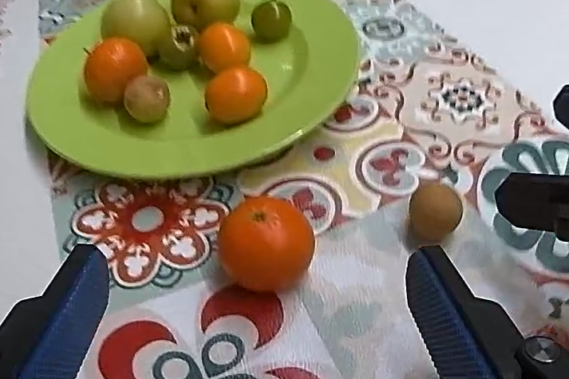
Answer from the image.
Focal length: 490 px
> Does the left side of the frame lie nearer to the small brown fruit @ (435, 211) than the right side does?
no
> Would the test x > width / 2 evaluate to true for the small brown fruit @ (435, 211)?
yes
